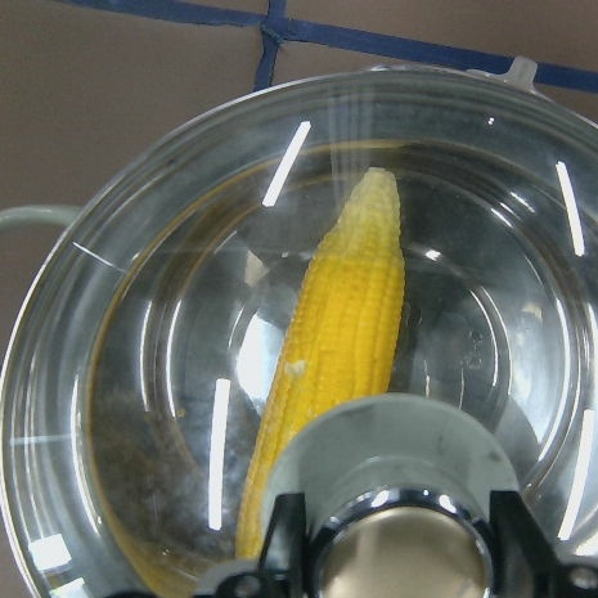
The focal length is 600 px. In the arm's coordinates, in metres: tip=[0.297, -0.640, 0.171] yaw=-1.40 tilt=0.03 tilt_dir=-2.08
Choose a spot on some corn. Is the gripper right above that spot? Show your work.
Corn: pixel (342, 333)
Where the gripper would land: (396, 524)
Gap right in the picture ≈ -0.014 m
Gap up in the picture ≈ 0.039 m
Picture right, in the arm's axes = (cos(yaw), sin(yaw)) = (cos(-1.40), sin(-1.40)) = (0.170, -0.985)
Picture up, in the arm's axes = (-sin(yaw), cos(yaw)) = (0.985, 0.170)
Move = gap right * picture right + gap up * picture up = -0.014 * (0.170, -0.985) + 0.039 * (0.985, 0.170) = (0.036, 0.020) m
Target = tip + move = (0.297, -0.640) + (0.036, 0.020) = (0.333, -0.620) m
Distance to move = sqrt(0.036^2 + 0.020^2) = 0.041 m
Lined up (within 0.02 m)? 0.041 >= 0.02, so no
